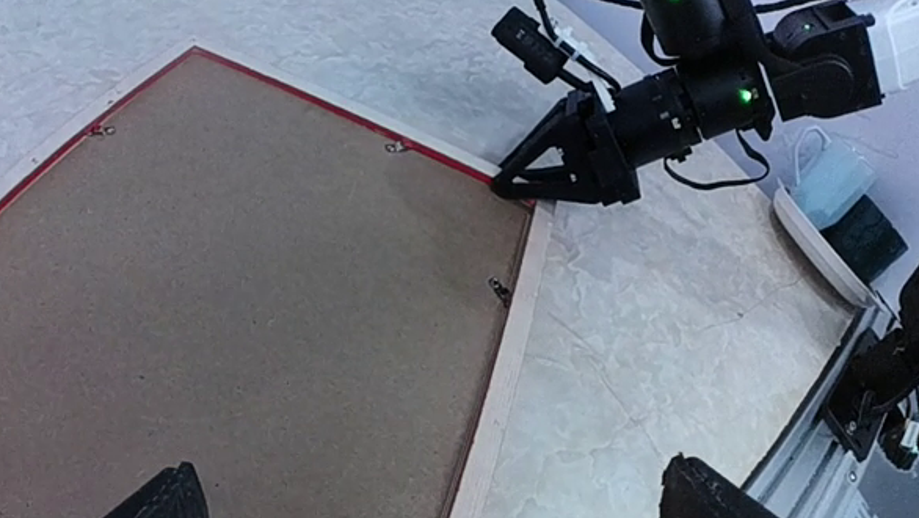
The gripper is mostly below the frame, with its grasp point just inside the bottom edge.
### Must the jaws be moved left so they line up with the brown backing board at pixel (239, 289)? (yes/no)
yes

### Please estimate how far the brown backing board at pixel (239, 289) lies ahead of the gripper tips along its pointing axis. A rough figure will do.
8 in

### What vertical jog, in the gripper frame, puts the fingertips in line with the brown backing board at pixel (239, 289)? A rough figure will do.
3 in down

